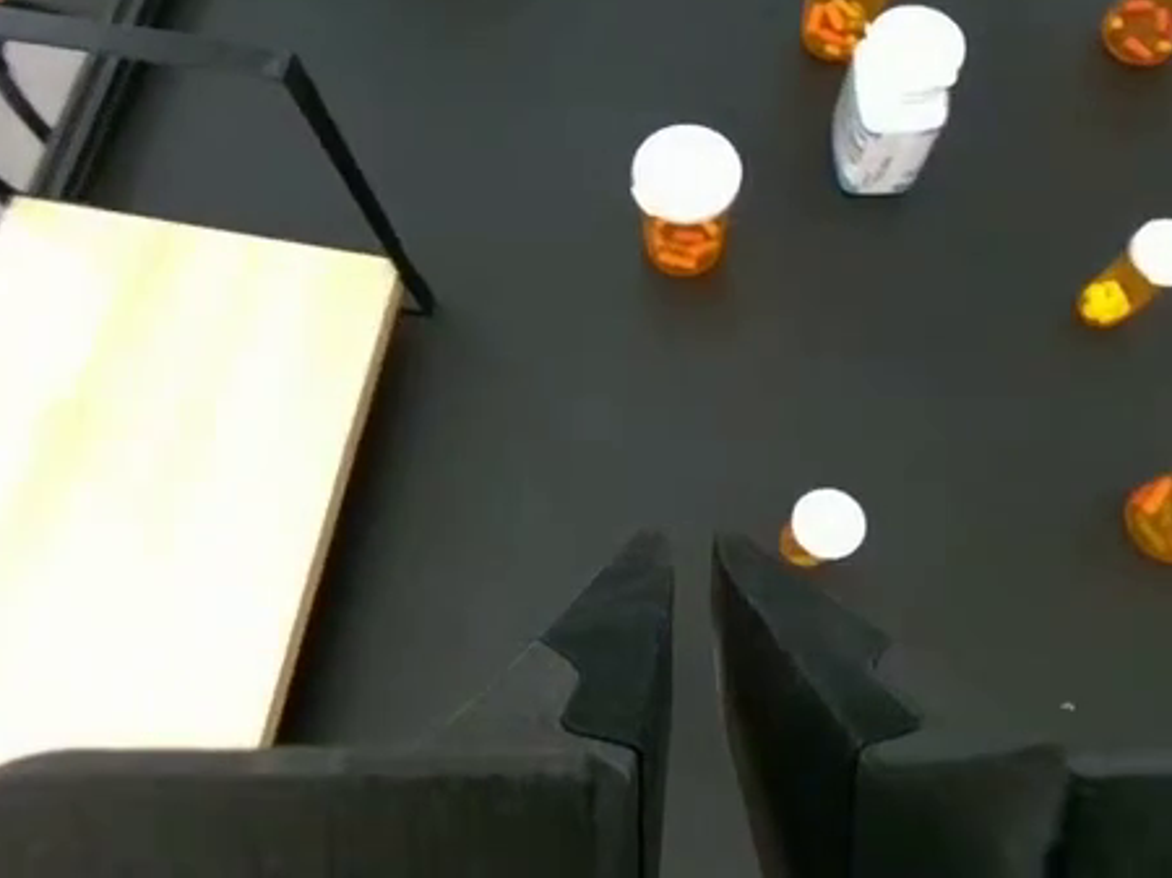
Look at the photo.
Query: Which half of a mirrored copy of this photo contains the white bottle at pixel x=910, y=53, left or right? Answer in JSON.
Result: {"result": "left"}
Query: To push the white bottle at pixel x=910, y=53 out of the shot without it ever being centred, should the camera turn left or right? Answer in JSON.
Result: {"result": "left"}
